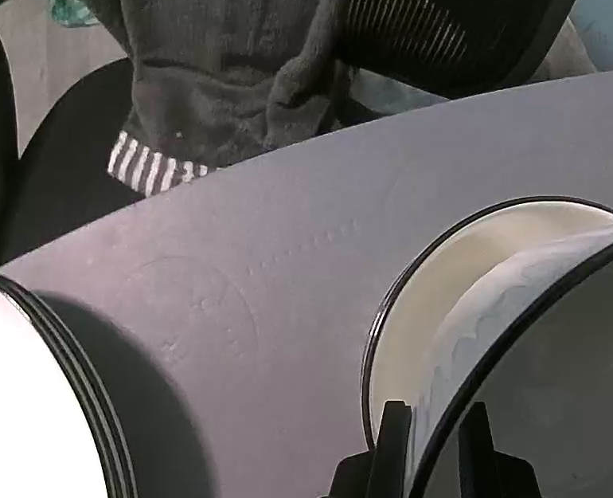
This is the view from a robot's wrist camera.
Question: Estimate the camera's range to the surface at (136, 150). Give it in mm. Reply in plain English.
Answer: The image puts the surface at (136, 150) at a depth of 423 millimetres.

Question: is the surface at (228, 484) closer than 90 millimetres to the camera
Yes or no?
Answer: No.

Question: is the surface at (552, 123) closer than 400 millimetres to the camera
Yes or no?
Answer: Yes.

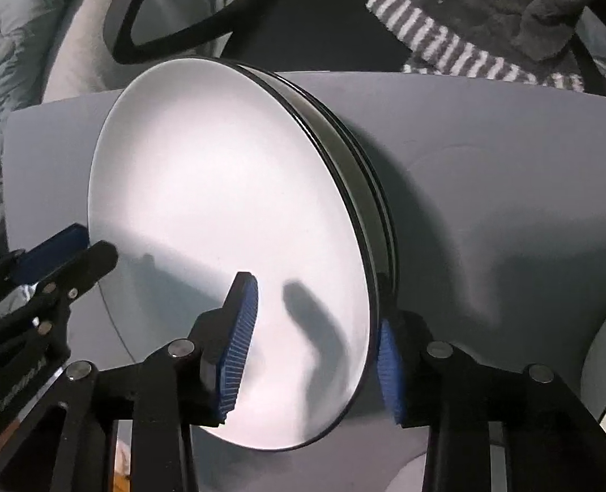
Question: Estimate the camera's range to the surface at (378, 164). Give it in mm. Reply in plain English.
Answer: The image puts the surface at (378, 164) at a depth of 143 millimetres.

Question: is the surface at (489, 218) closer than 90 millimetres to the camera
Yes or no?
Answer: No.

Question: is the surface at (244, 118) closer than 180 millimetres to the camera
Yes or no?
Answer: Yes.

